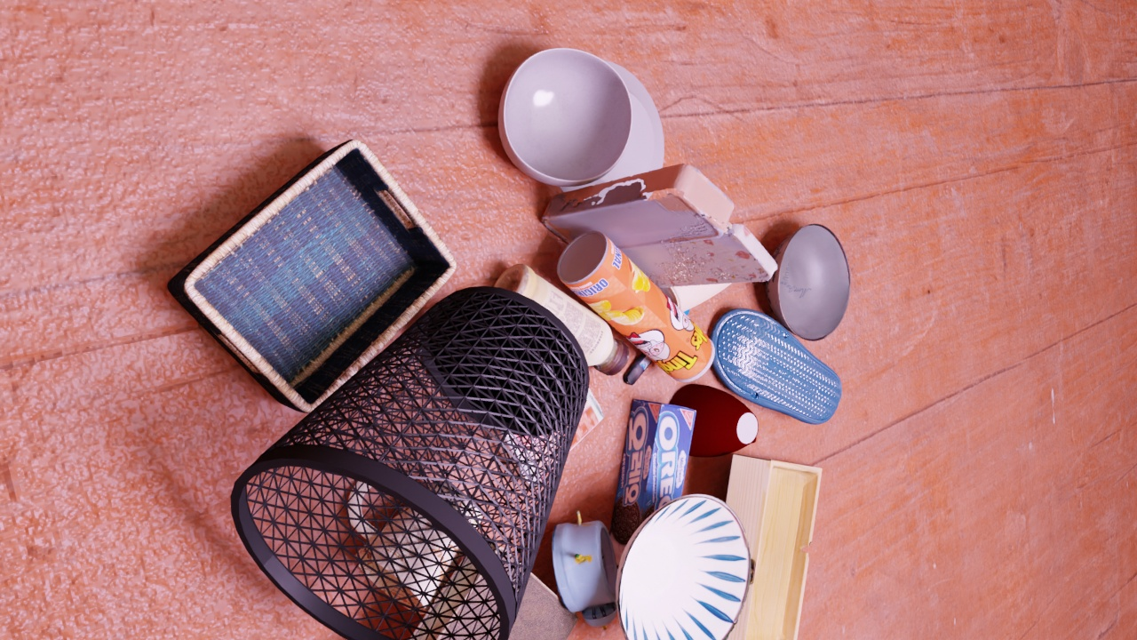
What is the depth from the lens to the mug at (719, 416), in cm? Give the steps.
Opposite edges: (670, 401), (756, 437)
Actual size parallel to the image plane ≈ 11.0 cm
Apparent size = √((756 − 670)² + (437 − 401)²) = 93 px
Focal length ≈ 820 px
Depth = focal length × actual size / apparent size = 820 × 11.0 / 93 = 97.0 cm
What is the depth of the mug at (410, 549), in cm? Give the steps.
Opposite edges: (349, 495), (464, 597)
Actual size parallel to the image plane ≈ 14.0 cm
Apparent size = √((464 − 349)² + (597 − 495)²) = 154 px
Depth = focal length × actual size / apparent size = 820 × 14.0 / 154 = 74.5 cm
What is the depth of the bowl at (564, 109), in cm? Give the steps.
Opposite edges: (564, 48), (564, 185)
Actual size parallel to the image plane ≈ 13.7 cm
Apparent size = 185 − 48 = 137 px
Depth = focal length × actual size / apparent size = 820 × 13.7 / 137 = 82.0 cm
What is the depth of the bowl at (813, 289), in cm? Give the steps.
Opposite edges: (809, 224), (809, 340)
Actual size parallel to the image plane ≈ 15.1 cm
Apparent size = 340 − 224 = 116 px
Depth = focal length × actual size / apparent size = 820 × 15.1 / 116 = 106.7 cm
